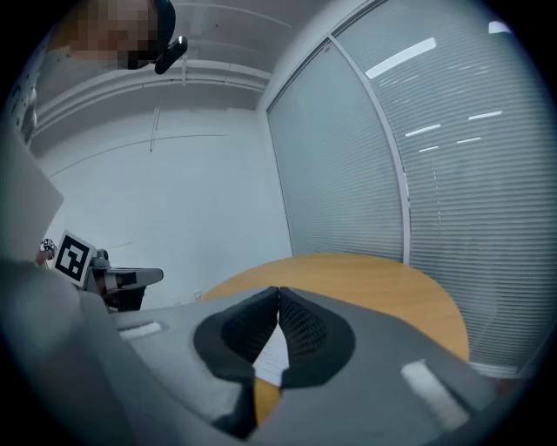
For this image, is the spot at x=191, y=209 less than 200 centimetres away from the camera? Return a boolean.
true
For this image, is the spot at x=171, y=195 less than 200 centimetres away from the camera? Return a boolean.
true
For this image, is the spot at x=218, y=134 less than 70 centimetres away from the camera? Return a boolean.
false
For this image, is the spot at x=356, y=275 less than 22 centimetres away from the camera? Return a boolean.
false
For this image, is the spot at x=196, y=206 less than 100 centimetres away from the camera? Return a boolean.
false
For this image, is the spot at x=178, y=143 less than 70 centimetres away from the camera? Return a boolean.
false
